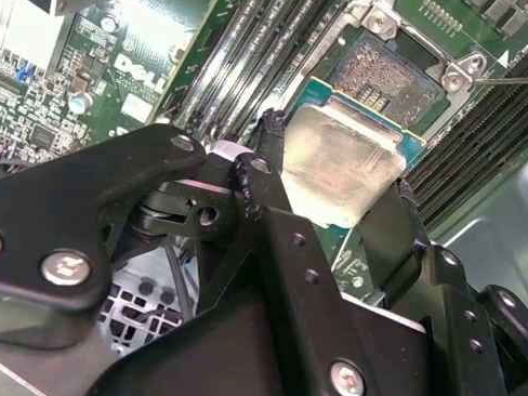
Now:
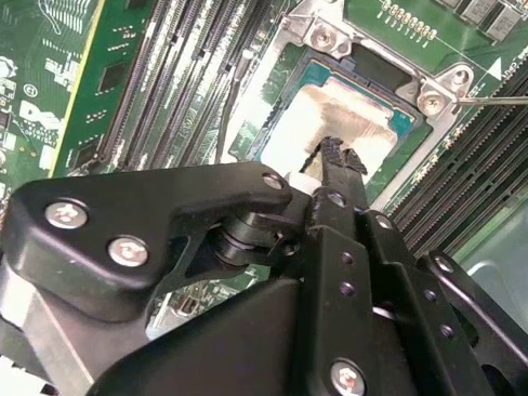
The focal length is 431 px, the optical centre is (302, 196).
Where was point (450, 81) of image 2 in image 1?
[468, 66]
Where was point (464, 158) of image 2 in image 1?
[472, 130]
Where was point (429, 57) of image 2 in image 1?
[454, 45]
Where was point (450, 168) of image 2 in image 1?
[460, 136]
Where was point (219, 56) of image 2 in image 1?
[291, 30]
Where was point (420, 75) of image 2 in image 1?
[447, 58]
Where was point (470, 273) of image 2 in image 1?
[467, 227]
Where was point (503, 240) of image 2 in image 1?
[496, 201]
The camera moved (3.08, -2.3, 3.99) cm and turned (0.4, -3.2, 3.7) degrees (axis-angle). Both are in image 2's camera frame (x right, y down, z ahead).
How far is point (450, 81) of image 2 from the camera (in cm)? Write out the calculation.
Match in image 1: (468, 66)
Lens distortion: small
Corrected for the turn = (468, 66) rotated by (-0.4, 3.2, -3.7) degrees = (487, 55)
Parallax in x = 487 − 450 = 37 px
Pixels from centre = 487 − 302 = 185 px
Depth = (focal length × move right − pixels from centre × move ahead) ÷ parallax = (431 × 3.08 − 185 × 3.99) ÷ 37 = (1327.48 − 738.15) ÷ 37 = 589.33 ÷ 37 = 15.9 cm
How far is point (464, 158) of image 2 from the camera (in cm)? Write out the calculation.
Match in image 1: (472, 130)
Lens distortion: small
Corrected for the turn = (472, 130) rotated by (-0.4, 3.2, -3.7) degrees = (496, 120)
Parallax in y = 120 − 158 = -38 px
Pixels from centre = 120 − 196 = -76 px
Depth = (focal length × move down − pixels from centre × move ahead) ÷ parallax = (431 × (-2.3) − (-76) × 3.99) ÷ (-38) = (-991.3 − (-303.24)) ÷ (-38) = -688.06 ÷ (-38) = 18.1 cm
